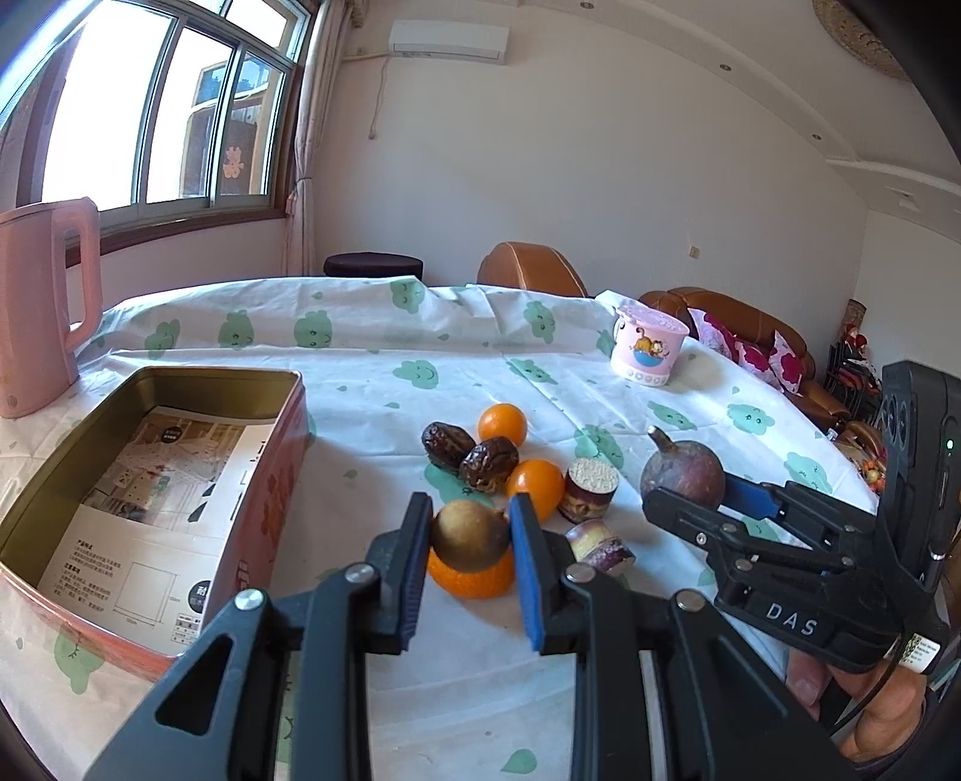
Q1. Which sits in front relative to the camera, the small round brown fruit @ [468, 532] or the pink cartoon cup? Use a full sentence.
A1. In the depth comparison of the small round brown fruit @ [468, 532] and the pink cartoon cup, the closer one is the small round brown fruit.

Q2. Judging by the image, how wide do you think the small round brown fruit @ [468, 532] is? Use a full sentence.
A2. Edge to edge, the small round brown fruit @ [468, 532] spans 2.4 cm.

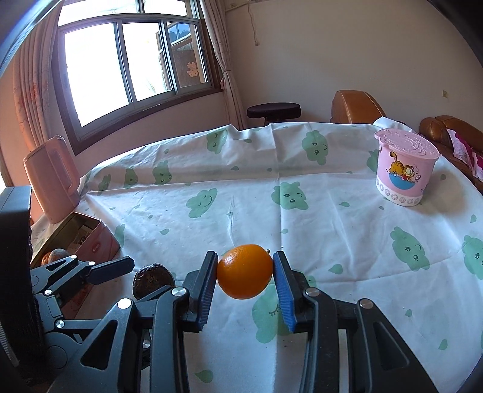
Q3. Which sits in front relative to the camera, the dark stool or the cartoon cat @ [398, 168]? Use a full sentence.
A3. In the depth comparison of the dark stool and the cartoon cat @ [398, 168], the closer one is the cartoon cat.

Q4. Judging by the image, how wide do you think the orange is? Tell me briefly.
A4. Edge to edge, the orange spans 3.7 cm.

